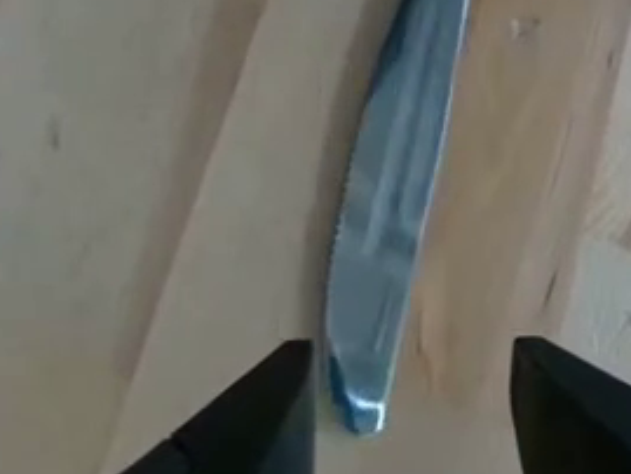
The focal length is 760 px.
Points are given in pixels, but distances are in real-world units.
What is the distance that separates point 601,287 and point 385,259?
0.06 m

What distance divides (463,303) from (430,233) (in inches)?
0.67

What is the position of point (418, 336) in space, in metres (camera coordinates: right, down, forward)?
(0.022, 0.021, 0.161)

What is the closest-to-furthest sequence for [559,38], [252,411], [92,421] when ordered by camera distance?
[252,411]
[92,421]
[559,38]

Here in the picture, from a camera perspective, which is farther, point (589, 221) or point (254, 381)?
point (589, 221)

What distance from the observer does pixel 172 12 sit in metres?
0.15

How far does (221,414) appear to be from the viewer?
8.0cm

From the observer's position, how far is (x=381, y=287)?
160 mm

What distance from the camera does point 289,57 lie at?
0.16m

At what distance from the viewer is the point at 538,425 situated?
95 millimetres

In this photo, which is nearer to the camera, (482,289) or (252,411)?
(252,411)

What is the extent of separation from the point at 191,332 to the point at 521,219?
0.08 metres

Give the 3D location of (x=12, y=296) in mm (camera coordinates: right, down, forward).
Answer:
(-54, 11, 139)

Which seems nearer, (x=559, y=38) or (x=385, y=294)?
(x=385, y=294)

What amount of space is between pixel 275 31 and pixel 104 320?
6.8cm

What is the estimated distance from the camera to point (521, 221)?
172 mm

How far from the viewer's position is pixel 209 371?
148 mm

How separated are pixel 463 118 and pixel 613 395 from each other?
0.321 feet

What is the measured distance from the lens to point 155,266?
0.15 meters

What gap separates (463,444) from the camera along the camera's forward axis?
16.1 cm

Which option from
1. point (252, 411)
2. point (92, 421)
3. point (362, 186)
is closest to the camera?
point (252, 411)

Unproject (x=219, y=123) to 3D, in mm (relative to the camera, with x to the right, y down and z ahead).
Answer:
(-19, -23, 155)

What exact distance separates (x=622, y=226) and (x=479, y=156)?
0.04 meters
